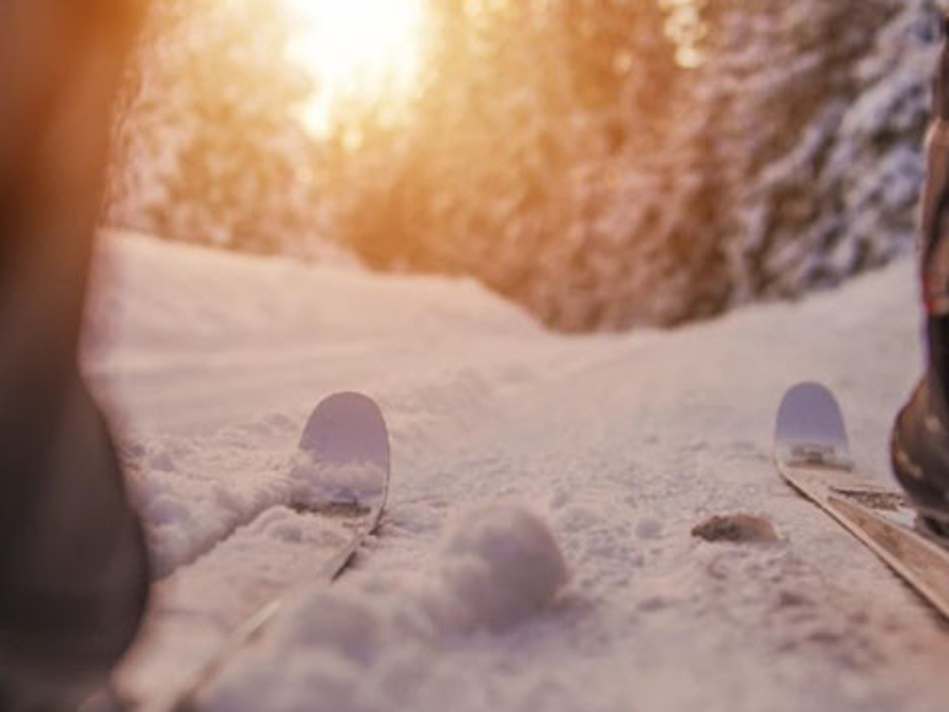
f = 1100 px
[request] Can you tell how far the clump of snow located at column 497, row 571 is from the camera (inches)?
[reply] roughly 15.7 inches
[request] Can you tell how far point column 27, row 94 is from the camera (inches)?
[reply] roughly 11.2 inches
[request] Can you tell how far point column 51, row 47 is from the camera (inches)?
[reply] roughly 11.5 inches
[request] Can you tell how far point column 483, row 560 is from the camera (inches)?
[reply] roughly 15.8 inches
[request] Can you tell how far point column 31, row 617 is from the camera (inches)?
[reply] roughly 10.9 inches
